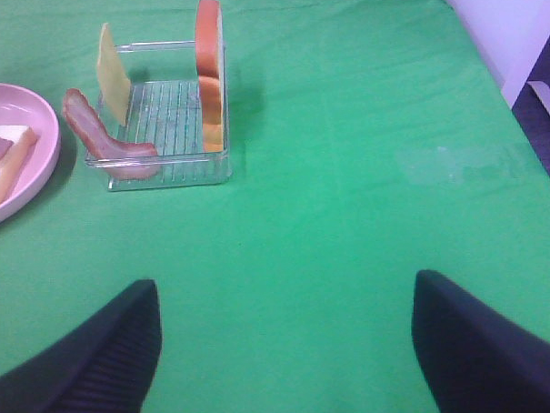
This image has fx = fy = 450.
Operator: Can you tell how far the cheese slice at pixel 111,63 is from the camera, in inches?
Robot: Somewhere near 19.6 inches.
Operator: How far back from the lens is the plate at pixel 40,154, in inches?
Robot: The camera is 18.9 inches from the plate at pixel 40,154.
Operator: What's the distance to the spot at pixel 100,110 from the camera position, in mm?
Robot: 499 millimetres or so.
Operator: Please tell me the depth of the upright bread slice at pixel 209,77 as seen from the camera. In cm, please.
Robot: I'd estimate 41.2 centimetres.
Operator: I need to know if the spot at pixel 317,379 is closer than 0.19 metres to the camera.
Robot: no
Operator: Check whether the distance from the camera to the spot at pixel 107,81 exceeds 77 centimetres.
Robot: no
